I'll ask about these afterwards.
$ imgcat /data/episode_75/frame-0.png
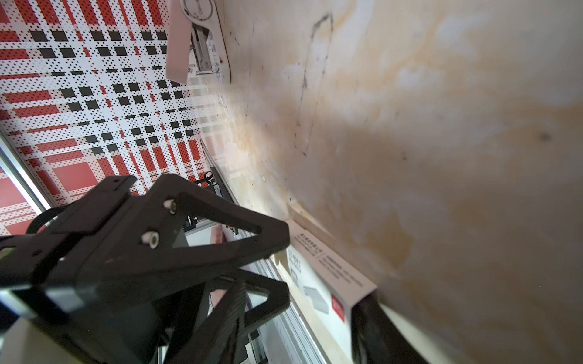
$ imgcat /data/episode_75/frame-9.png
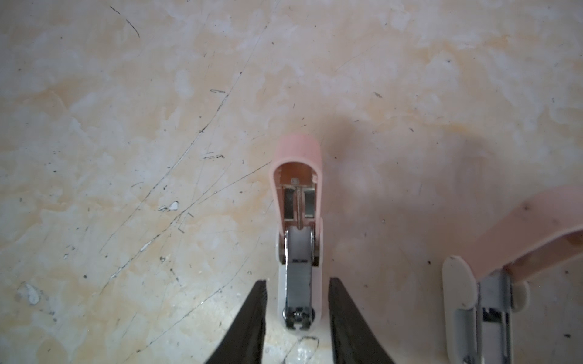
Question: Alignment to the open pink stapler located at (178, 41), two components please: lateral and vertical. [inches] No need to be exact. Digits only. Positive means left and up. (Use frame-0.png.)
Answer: (4, 4)

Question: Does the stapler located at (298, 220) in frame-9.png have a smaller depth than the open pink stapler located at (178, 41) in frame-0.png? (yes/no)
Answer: yes

